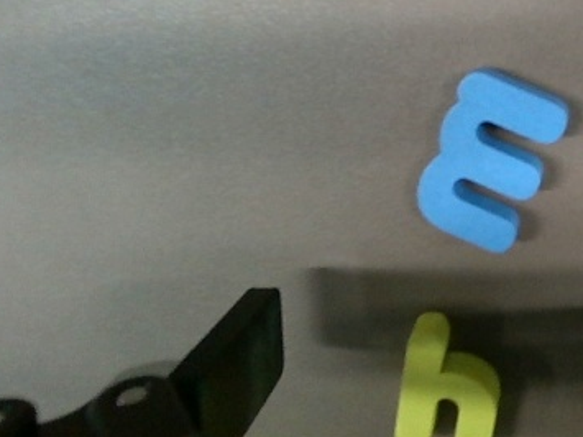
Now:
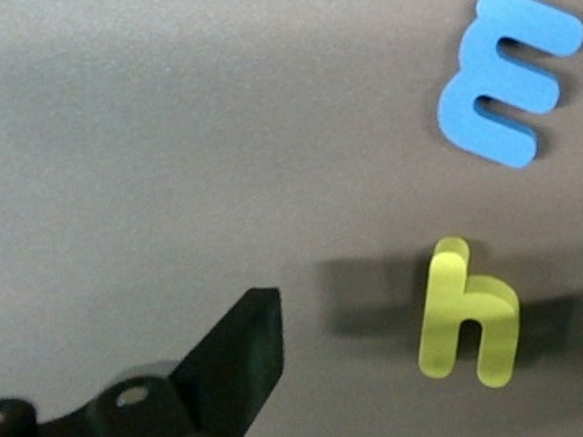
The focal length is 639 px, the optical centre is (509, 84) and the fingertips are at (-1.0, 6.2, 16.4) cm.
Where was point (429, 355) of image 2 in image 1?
[405, 431]
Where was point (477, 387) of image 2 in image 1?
out of view
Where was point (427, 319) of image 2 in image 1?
[403, 396]
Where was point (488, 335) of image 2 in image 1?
[465, 418]
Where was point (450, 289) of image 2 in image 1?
[427, 367]
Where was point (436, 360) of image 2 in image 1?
out of view
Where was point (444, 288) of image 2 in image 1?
[420, 366]
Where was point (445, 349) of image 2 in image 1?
[421, 426]
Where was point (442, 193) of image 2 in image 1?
[423, 268]
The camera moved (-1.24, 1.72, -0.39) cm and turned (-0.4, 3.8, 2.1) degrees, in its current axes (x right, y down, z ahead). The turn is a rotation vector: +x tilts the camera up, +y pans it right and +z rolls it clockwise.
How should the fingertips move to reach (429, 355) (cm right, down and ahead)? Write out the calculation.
Match in image 1: (405, 431)
Lens distortion: small
Corrected for the turn = (405, 431) rotated by (0.4, -3.8, -2.1) degrees = (374, 434)
Disparity in y = 434 - 355 = 79 px
Pixels from centre = 434 - 84 = 350 px
Depth = (focal length * move down - pixels from centre * move ahead) / disparity = (639 * 1.72 - 350 * (-0.39)) / 79 = (1099.08 - (-136.5)) / 79 = 1235.58 / 79 = 15.6 cm
Right of the camera = (x - centre x) * depth / focal length = (429 - 509) * 15.6 / 639 = -2.0 cm
Down from the camera = (y - centre y) * depth / focal length = (355 - 84) * 15.6 / 639 = 6.6 cm
Offset = (right, down, depth) - fingertips = (-2.0, 6.6, 15.6) - (-1.0, 6.2, 16.4) = (-1.0, 0.4, -0.8) cm
If I closed now, would that point be between the fingertips? yes
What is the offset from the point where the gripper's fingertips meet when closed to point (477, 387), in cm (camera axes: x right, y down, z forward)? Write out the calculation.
Match in image 1: out of view, so can't triangulate
Depth: about 16.2 cm
Right of the camera = (x - centre x) * depth / focal length = (477 - 509) * 16.2 / 639 = -0.8 cm
Down from the camera = (y - centre y) * depth / focal length = (387 - 84) * 16.2 / 639 = 7.7 cm
Offset = (right, down, depth) - fingertips = (-0.8, 7.7, 16.2) - (-1.0, 6.2, 16.4) = (0.2, 1.5, -0.2) cm
If I closed now, would that point be between the fingertips? maybe
